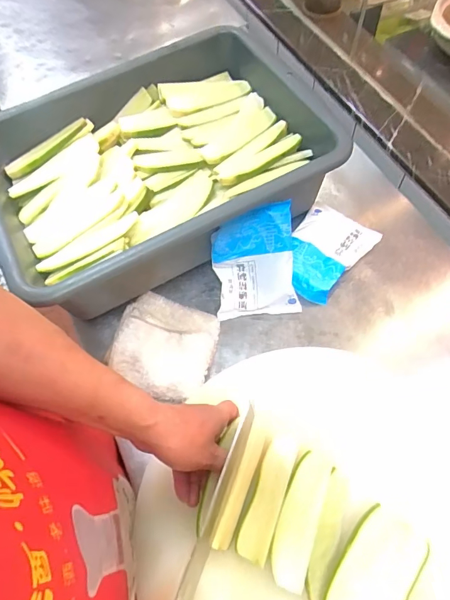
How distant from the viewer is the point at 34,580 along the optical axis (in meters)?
0.220

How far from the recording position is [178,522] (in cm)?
47.9

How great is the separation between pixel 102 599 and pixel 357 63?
3.408 ft

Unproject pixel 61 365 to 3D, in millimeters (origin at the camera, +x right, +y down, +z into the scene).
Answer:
(-144, 58, 369)

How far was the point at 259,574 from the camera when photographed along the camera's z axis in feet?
1.457

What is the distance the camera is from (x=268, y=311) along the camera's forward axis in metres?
0.641

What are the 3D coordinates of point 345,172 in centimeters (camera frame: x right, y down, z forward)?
(23.0, -24.5, 80.1)

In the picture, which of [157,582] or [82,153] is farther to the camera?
[82,153]

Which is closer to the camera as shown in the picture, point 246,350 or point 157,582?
point 157,582

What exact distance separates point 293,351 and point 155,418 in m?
0.231

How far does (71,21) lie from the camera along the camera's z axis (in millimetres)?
1056

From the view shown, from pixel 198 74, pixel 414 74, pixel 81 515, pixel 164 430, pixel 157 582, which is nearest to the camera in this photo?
pixel 81 515

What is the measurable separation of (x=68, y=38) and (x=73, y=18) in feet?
0.357

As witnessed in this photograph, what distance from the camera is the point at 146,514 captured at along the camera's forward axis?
0.489m

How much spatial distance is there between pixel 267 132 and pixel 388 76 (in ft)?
1.490

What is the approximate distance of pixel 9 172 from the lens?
0.708 meters

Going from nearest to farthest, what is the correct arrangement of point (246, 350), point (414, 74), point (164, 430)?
point (164, 430) < point (246, 350) < point (414, 74)

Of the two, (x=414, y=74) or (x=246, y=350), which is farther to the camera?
(x=414, y=74)

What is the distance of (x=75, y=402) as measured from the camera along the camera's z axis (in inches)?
15.15

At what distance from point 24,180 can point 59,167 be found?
0.059 meters

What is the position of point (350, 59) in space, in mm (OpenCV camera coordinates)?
(279, -535, 931)

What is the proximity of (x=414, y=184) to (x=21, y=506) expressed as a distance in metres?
0.789

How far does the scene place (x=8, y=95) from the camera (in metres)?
0.959
